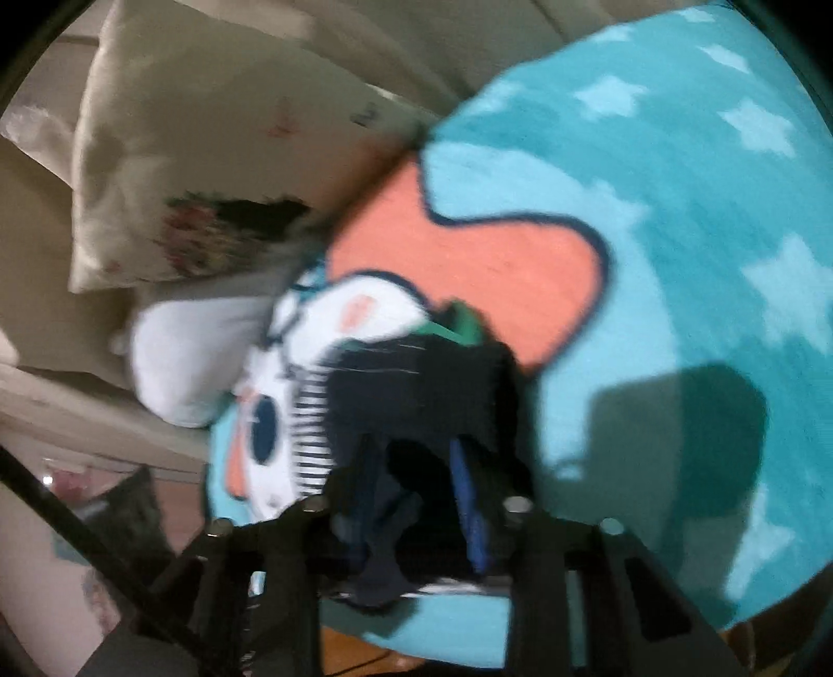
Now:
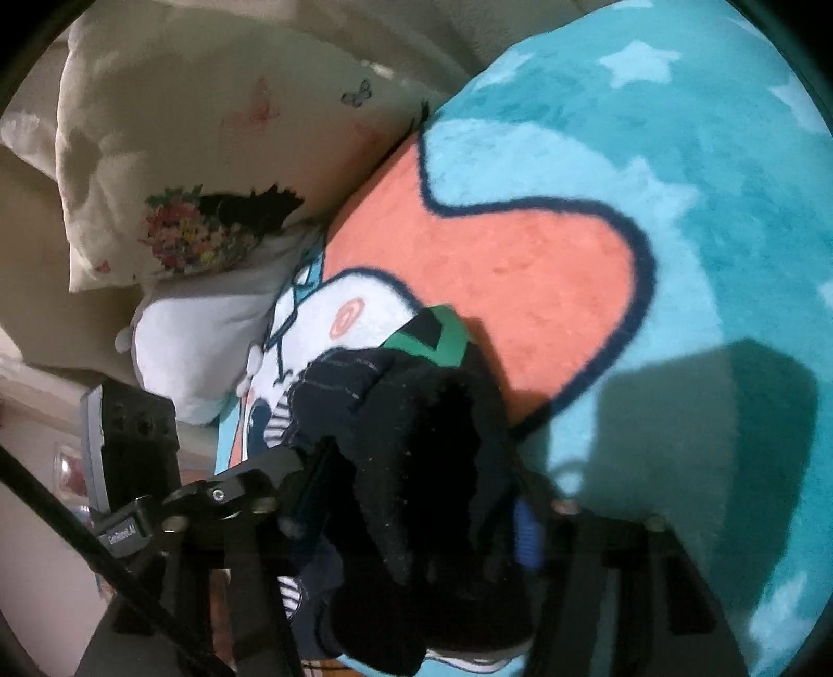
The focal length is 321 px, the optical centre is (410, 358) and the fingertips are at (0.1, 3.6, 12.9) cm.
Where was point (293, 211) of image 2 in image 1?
[296, 219]
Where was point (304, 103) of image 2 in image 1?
[319, 122]
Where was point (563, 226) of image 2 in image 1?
[543, 235]
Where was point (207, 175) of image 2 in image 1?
[226, 182]
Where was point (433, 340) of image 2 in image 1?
[453, 326]
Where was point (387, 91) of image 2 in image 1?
[390, 113]
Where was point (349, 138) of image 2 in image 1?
[355, 154]
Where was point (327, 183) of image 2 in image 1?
[331, 194]
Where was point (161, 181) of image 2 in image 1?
[183, 185]
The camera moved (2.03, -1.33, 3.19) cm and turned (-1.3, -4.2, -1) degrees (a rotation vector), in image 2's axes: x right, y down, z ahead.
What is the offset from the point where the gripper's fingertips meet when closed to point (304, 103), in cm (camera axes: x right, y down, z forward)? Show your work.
Same point in image 1: (319, 122)
Lens distortion: too large to triangulate
Depth by eye ≈ 16.1 cm
Right of the camera ≈ -7.3 cm
Down from the camera ≈ -17.7 cm
From the fingertips = (right, down, depth) - fingertips = (-7.3, -17.7, 16.1) - (0.1, 3.6, 12.9) = (-7.4, -21.3, 3.2) cm
Between the fingers? no
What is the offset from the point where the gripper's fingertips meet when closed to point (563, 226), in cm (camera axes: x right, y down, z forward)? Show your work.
Same point in image 1: (543, 235)
Lens distortion: too large to triangulate
Depth by eye ≈ 11.5 cm
Right of the camera ≈ 6.4 cm
Down from the camera ≈ -5.5 cm
From the fingertips = (right, down, depth) - fingertips = (6.4, -5.5, 11.5) - (0.1, 3.6, 12.9) = (6.3, -9.1, -1.4) cm
Between the fingers? no
